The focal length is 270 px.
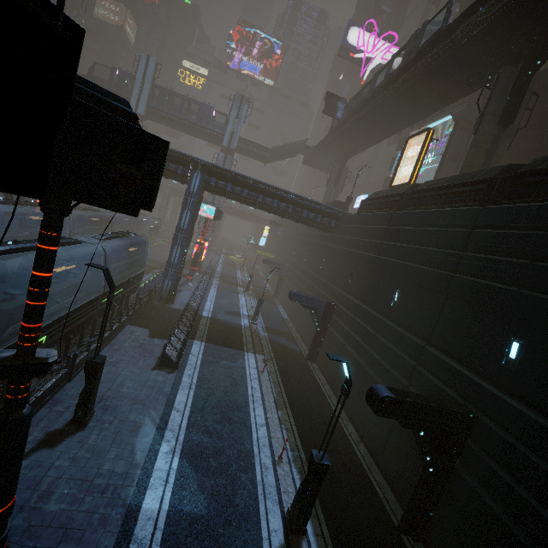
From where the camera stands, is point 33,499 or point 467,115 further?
point 467,115

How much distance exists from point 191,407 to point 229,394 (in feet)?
7.52

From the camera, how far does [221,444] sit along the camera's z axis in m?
10.7

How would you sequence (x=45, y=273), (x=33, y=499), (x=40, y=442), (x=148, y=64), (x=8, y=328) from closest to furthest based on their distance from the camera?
(x=45, y=273) → (x=33, y=499) → (x=40, y=442) → (x=8, y=328) → (x=148, y=64)

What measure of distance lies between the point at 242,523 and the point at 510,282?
11220 millimetres

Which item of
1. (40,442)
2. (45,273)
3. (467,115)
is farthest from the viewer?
(467,115)

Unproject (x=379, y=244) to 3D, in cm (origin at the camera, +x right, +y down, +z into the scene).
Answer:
(660, -184, 1709)

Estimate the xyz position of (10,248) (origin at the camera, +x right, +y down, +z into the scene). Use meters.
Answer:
(-9.24, -0.89, 9.62)

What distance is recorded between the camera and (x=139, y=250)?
23391mm

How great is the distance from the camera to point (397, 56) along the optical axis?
24531 mm

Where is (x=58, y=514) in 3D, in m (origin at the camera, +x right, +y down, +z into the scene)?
(-5.46, 6.09, 6.95)

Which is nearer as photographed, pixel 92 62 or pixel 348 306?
pixel 348 306

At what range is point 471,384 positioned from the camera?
920 cm

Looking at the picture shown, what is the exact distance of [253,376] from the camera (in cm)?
1641

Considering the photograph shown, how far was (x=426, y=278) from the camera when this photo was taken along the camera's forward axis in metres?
12.5

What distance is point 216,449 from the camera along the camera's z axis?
1041 centimetres

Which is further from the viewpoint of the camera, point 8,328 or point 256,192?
point 256,192

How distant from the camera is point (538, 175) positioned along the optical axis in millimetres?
9641

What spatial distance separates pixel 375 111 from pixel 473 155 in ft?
49.5

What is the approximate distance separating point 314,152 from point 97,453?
47472mm

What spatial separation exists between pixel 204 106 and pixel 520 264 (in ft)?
153

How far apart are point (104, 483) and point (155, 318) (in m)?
12.7

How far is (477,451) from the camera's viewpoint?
845 centimetres
